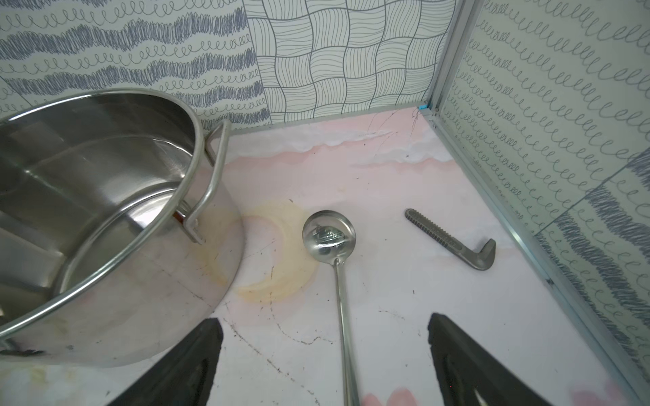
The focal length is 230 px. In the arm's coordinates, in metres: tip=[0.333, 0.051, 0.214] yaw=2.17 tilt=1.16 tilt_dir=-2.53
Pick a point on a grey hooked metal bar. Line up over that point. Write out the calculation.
Grey hooked metal bar: at (453, 242)
Going straight down, the gripper lands at: (330, 372)
Error right in the image ≈ 0.175 m
Error up in the image ≈ 0.138 m
Image right, in the arm's axes = (cos(yaw), sin(yaw)) = (cos(2.17), sin(2.17)) = (-0.564, 0.826)
Image up, in the arm's axes = (-sin(yaw), cos(yaw)) = (-0.826, -0.564)
Move = error right × image right + error up × image up = 0.175 × (-0.564, 0.826) + 0.138 × (-0.826, -0.564) = (-0.213, 0.067) m
Target = tip + move = (0.333, 0.051) + (-0.213, 0.067) = (0.120, 0.118) m
Distance to move = √((-0.213)² + 0.067²) = 0.223 m
Already lined up (within 0.02 m)? 0.223 ≥ 0.02, so no
